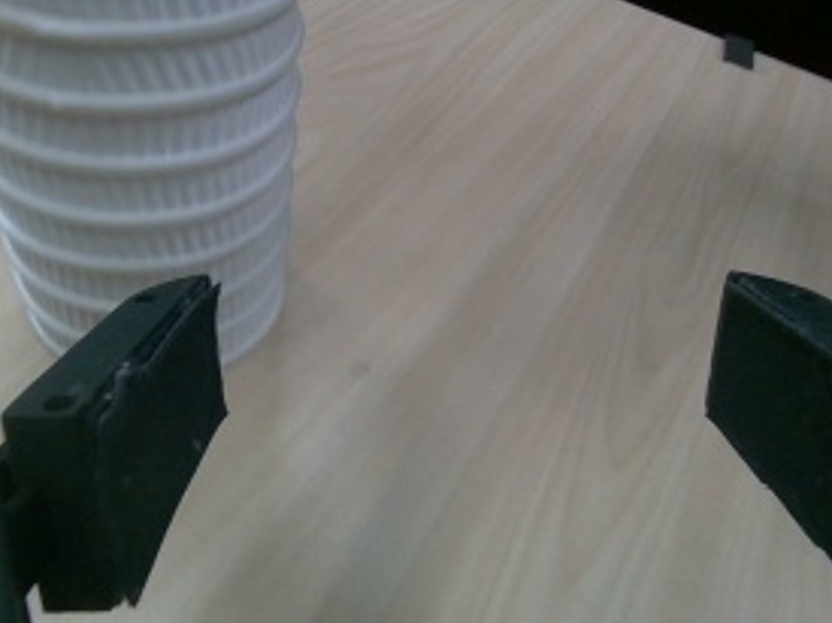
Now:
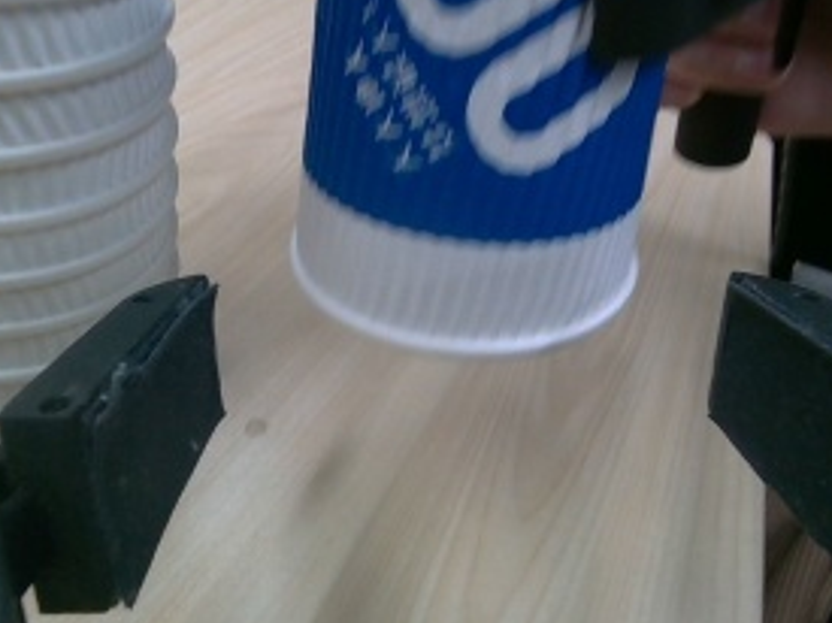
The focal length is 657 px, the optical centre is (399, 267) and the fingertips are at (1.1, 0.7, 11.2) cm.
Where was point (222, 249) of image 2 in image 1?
[320, 201]
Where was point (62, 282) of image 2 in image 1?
[199, 224]
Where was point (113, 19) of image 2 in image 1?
out of view
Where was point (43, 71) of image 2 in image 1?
[203, 20]
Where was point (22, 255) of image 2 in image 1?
[169, 196]
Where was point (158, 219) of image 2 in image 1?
[280, 168]
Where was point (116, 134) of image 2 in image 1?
[255, 84]
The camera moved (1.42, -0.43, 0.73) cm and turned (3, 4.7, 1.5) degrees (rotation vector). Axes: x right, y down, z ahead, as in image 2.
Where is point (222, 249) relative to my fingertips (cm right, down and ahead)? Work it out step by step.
Match in image 1: (320, 201)
Lens distortion: small
Corrected for the turn = (320, 201) rotated by (-3, -4.7, -1.5) degrees = (264, 238)
Parallax in x = 264 - 222 = 42 px
Pixels from centre = 264 - 399 = -135 px
Depth = (focal length · move right - pixels from centre · move ahead) / parallax = (657 · 1.42 - (-135) · 0.73) / 42 = (932.94 - (-98.55)) / 42 = 1031.49 / 42 = 24.6 cm
Right of the camera = (x - centre x) · depth / focal length = (222 - 399) · 24.6 / 657 = -6.6 cm
Down from the camera = (y - centre y) · depth / focal length = (249 - 267) · 24.6 / 657 = -0.7 cm
Offset = (right, down, depth) - fingertips = (-6.6, -0.7, 24.6) - (1.1, 0.7, 11.2) = (-7.7, -1.4, 13.4) cm
Would closing now pinch that exact spot? no
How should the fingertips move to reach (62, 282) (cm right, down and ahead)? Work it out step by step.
Match in image 1: (199, 224)
Lens distortion: small
Corrected for the turn = (199, 224) rotated by (-3, -4.7, -1.5) degrees = (138, 264)
Parallax in x = 138 - 62 = 76 px
Pixels from centre = 138 - 399 = -261 px
Depth = (focal length · move right - pixels from centre · move ahead) / parallax = (657 · 1.42 - (-261) · 0.73) / 76 = (932.94 - (-190.53)) / 76 = 1123.47 / 76 = 14.8 cm
Right of the camera = (x - centre x) · depth / focal length = (62 - 399) · 14.8 / 657 = -7.6 cm
Down from the camera = (y - centre y) · depth / focal length = (282 - 267) · 14.8 / 657 = 0.3 cm
Offset = (right, down, depth) - fingertips = (-7.6, 0.3, 14.8) - (1.1, 0.7, 11.2) = (-8.7, -0.4, 3.6) cm
Would closing now pinch that exact spot? no
